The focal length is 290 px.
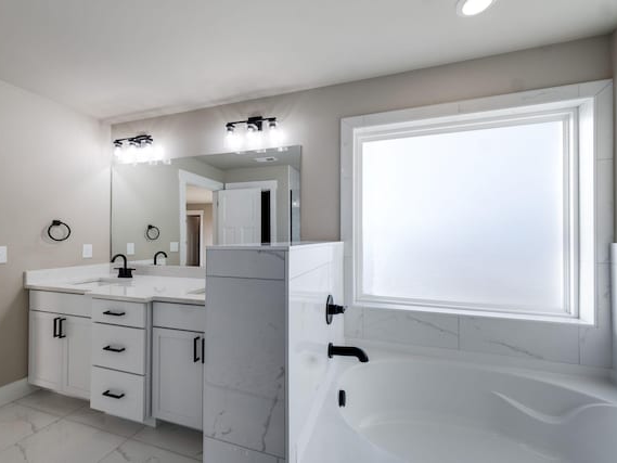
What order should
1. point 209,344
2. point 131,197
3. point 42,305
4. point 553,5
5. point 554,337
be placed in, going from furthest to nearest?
point 131,197 > point 42,305 > point 554,337 > point 553,5 > point 209,344

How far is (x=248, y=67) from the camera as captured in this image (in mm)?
1889

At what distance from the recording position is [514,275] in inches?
73.8

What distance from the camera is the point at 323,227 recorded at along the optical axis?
83.1 inches

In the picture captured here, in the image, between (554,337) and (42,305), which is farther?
(42,305)

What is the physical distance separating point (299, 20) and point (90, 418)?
2816mm

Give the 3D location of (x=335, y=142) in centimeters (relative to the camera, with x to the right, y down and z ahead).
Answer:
(19, -65, 209)

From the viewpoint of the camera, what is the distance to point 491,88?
1789 millimetres

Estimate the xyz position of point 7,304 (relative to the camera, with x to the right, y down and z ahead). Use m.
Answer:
(-2.19, 0.53, 2.01)

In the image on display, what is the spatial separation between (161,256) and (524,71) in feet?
9.79

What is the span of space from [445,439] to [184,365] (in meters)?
1.53

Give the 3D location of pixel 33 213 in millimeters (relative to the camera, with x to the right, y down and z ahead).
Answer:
(-2134, -143, 2148)

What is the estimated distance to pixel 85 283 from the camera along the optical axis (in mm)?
2269

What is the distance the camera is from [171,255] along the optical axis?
8.22ft

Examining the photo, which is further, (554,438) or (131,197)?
(131,197)

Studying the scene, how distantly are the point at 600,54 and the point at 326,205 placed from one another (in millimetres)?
1739

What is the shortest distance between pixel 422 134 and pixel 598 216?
1071 mm

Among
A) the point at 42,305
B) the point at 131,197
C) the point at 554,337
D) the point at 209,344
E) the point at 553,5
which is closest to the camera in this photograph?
the point at 209,344

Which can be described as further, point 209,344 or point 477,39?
point 477,39

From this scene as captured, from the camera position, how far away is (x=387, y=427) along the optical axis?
5.57 feet

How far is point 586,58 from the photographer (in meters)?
1.65

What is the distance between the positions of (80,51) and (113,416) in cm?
240

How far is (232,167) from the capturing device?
2.30 m
